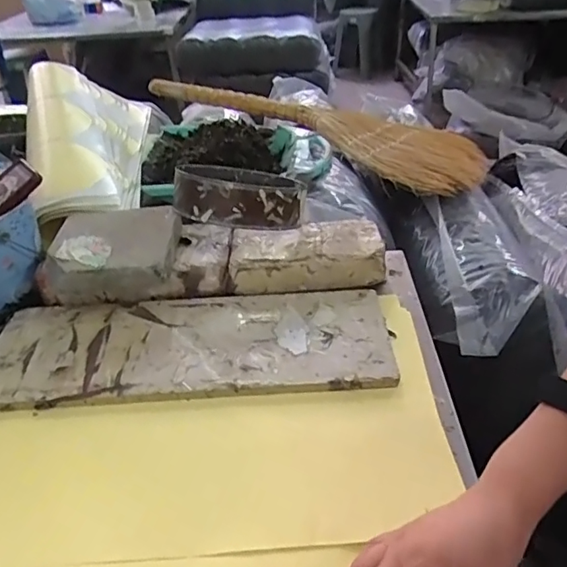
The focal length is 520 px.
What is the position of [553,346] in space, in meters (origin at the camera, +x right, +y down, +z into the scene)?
(0.349, 0.081, 0.662)

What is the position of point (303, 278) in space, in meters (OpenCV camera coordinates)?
(0.026, -0.006, 0.673)

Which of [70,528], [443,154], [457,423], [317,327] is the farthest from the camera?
[443,154]

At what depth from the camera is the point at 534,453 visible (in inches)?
13.73

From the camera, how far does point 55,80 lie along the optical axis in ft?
3.355

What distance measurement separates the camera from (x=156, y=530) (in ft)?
1.387

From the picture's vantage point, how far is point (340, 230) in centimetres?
71.2

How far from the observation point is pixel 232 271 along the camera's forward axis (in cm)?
66.5

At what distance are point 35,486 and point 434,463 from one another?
0.351m

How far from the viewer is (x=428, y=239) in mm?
813

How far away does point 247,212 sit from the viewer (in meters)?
0.638

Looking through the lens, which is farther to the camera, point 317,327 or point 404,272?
point 404,272

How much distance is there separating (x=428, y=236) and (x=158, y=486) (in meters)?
0.553

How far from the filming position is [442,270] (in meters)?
0.749

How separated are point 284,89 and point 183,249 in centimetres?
81.7

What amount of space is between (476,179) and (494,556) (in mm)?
666

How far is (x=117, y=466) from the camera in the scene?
47.4 cm

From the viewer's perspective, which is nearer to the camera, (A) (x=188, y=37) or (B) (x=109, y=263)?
(B) (x=109, y=263)

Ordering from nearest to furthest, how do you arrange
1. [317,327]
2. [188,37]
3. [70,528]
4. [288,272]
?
1. [70,528]
2. [317,327]
3. [288,272]
4. [188,37]

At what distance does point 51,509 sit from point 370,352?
0.337 metres

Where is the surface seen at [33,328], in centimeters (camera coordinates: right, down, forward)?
(-29.8, 5.4, 63.4)

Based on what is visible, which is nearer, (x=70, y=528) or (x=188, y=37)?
(x=70, y=528)

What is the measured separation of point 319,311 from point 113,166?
0.415 meters
